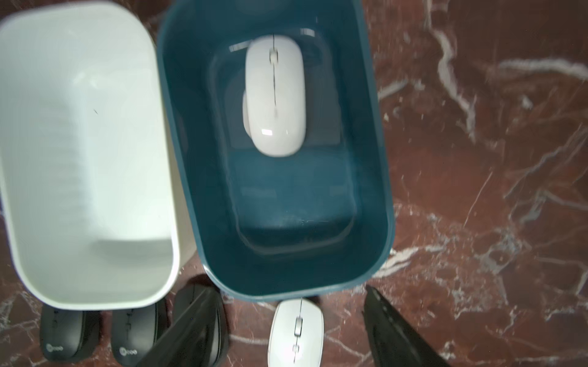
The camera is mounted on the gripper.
**Less than 35 centimetres from the camera: is that where the slim white mouse near [275, 95] is? (Y/N)**
Y.

**Less than 30 centimetres from the camera: is that where pixel [81, 23] is? (Y/N)**
Y.

**Less than 50 centimetres from the camera: is that where pixel [330, 114] is? (Y/N)**
Y.

**Less than 40 centimetres from the camera: is that where pixel [469, 175] is? (Y/N)**
Y.

**Less than 52 centimetres from the camera: is that where pixel [341, 251] is? (Y/N)**
Y.

**Less than 30 centimetres from the camera: is that where pixel [71, 24] is? (Y/N)**
Y.

**closer one? pixel [170, 200] / pixel [504, 337]**
Pixel [170, 200].

**I want to know how far pixel [71, 24] is from the slim white mouse near [275, 95]. No need to be exact. Say it as you would aloud.**
Eighteen centimetres.

